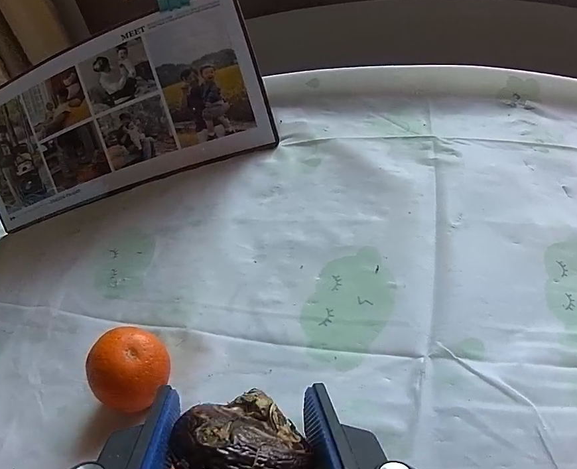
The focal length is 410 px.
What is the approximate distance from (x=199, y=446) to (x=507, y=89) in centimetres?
37.6

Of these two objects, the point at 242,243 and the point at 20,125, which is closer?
the point at 242,243

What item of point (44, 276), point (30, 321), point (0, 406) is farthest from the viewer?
point (44, 276)

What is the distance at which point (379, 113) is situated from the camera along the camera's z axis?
340 millimetres

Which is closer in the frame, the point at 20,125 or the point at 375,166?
the point at 375,166

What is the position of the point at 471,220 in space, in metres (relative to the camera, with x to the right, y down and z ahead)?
(0.106, -0.011, 0.219)

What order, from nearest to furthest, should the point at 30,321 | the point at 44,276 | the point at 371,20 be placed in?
the point at 30,321 → the point at 44,276 → the point at 371,20

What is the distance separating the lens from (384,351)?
0.555ft

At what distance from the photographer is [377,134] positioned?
12.33 inches

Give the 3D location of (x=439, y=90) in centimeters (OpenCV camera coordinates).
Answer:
(14.1, -13.6, 34.5)

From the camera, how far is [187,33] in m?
0.301

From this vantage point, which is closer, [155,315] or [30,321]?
[155,315]

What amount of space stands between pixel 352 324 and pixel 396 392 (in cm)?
4.1

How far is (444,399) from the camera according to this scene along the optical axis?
145 mm

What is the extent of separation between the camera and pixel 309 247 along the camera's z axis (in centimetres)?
23.1

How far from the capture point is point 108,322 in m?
0.219

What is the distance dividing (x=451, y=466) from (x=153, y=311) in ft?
0.565

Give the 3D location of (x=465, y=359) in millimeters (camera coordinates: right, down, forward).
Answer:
(77, 50, 156)

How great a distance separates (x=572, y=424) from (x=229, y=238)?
21.2 cm

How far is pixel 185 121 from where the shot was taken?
0.329m

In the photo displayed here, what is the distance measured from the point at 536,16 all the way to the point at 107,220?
2.174 feet

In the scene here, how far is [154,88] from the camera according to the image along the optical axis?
1.039ft

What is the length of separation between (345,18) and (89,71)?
441mm
